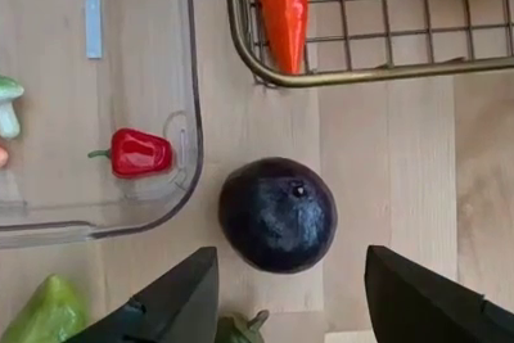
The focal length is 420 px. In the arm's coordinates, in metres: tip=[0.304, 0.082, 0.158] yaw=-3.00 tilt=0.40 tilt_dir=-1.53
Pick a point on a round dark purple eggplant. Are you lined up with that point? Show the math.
Round dark purple eggplant: at (278, 213)
Where the gripper would land: (260, 248)
Offset right in the picture ~ 0.010 m
Offset up in the picture ~ 0.019 m
Picture right, in the arm's axes = (cos(yaw), sin(yaw)) = (cos(-3.00), sin(-3.00)) = (-0.990, -0.141)
Picture up, in the arm's axes = (-sin(yaw), cos(yaw)) = (0.141, -0.990)
Move = offset right * picture right + offset up * picture up = 0.010 * (-0.990, -0.141) + 0.019 * (0.141, -0.990) = (-0.007, -0.020) m
Target = tip + move = (0.304, 0.082) + (-0.007, -0.020) = (0.297, 0.062) m
Length of the move = sqrt((-0.007)**2 + (-0.020)**2) = 0.021 m
Lined up (within 0.02 m)? 0.021 >= 0.02, so no
